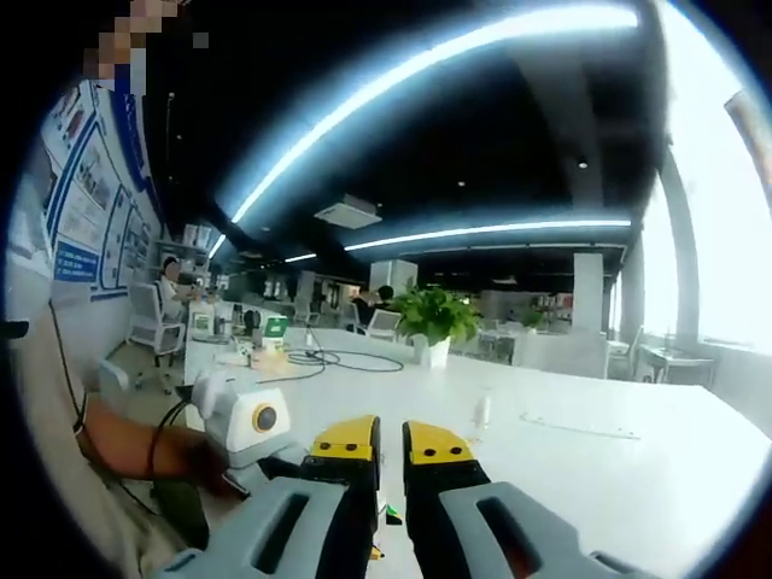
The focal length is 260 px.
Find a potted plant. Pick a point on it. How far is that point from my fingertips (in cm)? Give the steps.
Where the fingertips would meet: pixel (418, 401), depth ~ 12.8 cm
Potted plant: pixel (436, 319), depth ~ 91.9 cm
Ahead = object depth - fingertip depth = 91.9 - 12.8 = 79.1 cm
Right of the fingertips ~ 13.0 cm
Down from the fingertips ~ 2.4 cm
Straight-line distance = sqrt(ahead**2 + right**2 + down**2) = sqrt(79.1**2 + 13.0**2 + 2.4**2) = 80.2 cm
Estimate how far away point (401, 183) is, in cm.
320.5
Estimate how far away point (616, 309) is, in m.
3.785
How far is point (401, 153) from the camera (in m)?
2.573
